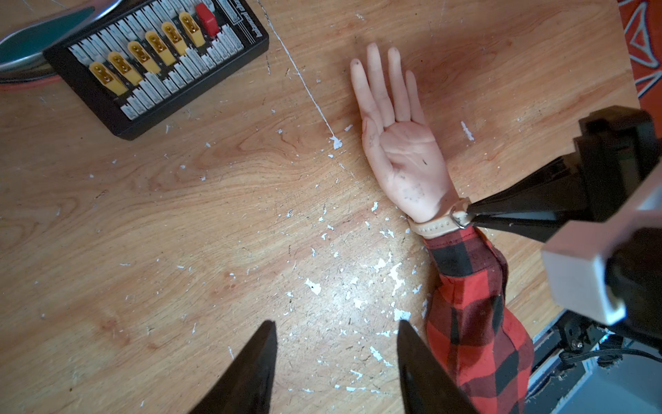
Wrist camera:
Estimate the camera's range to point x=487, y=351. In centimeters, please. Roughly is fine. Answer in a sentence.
It's 23cm away.
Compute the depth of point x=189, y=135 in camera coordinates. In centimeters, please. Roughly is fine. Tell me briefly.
20cm from the camera.
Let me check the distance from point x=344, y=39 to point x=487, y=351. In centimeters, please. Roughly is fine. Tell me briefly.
Around 33cm.
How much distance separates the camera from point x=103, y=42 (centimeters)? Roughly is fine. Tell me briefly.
Looks like 17cm.
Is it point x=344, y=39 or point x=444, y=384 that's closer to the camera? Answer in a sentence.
Point x=444, y=384 is nearer.
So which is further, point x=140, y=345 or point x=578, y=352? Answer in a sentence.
Point x=578, y=352 is deeper.
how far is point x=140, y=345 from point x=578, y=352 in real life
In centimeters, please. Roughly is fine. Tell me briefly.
Straight line: 57cm.
